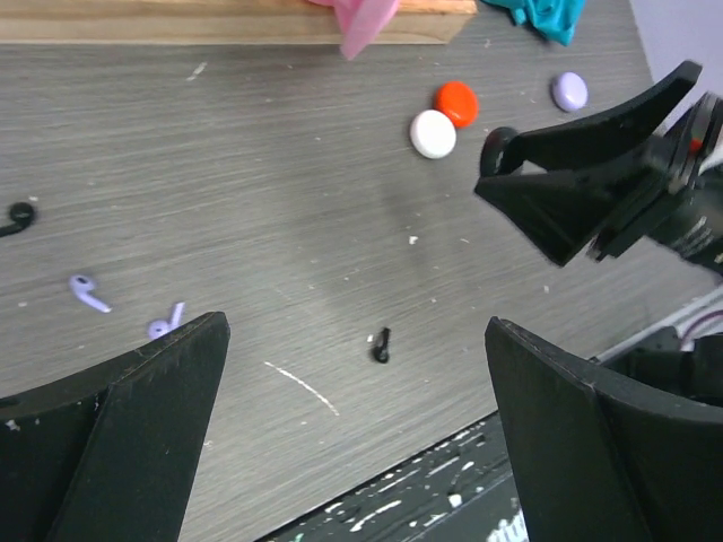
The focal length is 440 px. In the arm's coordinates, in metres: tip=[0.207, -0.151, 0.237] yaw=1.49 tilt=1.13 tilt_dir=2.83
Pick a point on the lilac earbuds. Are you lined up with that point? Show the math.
Lilac earbuds: pixel (88, 291)
Spot straight below the gripper: (233, 343)
Offset right in the image ≈ -0.102 m
Offset up in the image ≈ 0.032 m
Image right, in the arm's axes = (cos(yaw), sin(yaw)) = (cos(1.49), sin(1.49)) = (0.081, 0.997)
Image up, in the arm's axes = (-sin(yaw), cos(yaw)) = (-0.997, 0.081)
Move = offset right × image right + offset up × image up = -0.102 × (0.081, 0.997) + 0.032 × (-0.997, 0.081) = (-0.040, -0.099) m
Target = tip + move = (0.207, -0.151) + (-0.040, -0.099) = (0.167, -0.250) m
Length of the move = √((-0.040)² + (-0.099)²) = 0.107 m
Lined up (within 0.02 m)? 0.107 ≥ 0.02, so no
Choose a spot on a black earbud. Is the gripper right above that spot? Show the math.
Black earbud: pixel (381, 346)
Spot straight below the gripper: (233, 343)
Offset right in the image ≈ 0.131 m
Offset up in the image ≈ 0.001 m
Image right, in the arm's axes = (cos(yaw), sin(yaw)) = (cos(1.49), sin(1.49)) = (0.081, 0.997)
Image up, in the arm's axes = (-sin(yaw), cos(yaw)) = (-0.997, 0.081)
Move = offset right × image right + offset up × image up = 0.131 × (0.081, 0.997) + 0.001 × (-0.997, 0.081) = (0.010, 0.131) m
Target = tip + move = (0.207, -0.151) + (0.010, 0.131) = (0.217, -0.020) m
Length of the move = √(0.010² + 0.131²) = 0.131 m
Lined up (within 0.02 m)? 0.131 ≥ 0.02, so no
